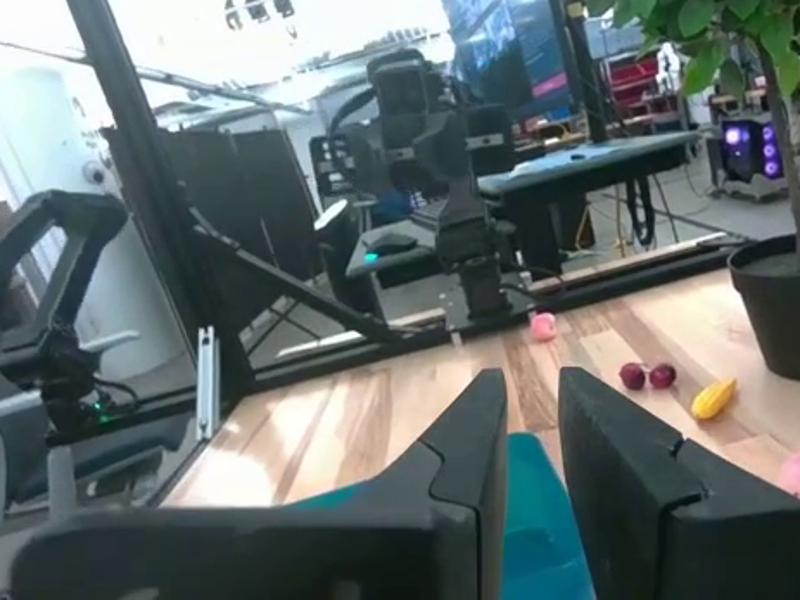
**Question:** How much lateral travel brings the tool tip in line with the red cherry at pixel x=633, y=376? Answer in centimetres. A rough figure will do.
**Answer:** 13 cm right

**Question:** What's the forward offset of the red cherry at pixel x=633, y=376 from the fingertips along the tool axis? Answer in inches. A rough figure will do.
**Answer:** about 14 in

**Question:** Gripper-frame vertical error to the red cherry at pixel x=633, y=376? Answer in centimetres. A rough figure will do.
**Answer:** 20 cm down

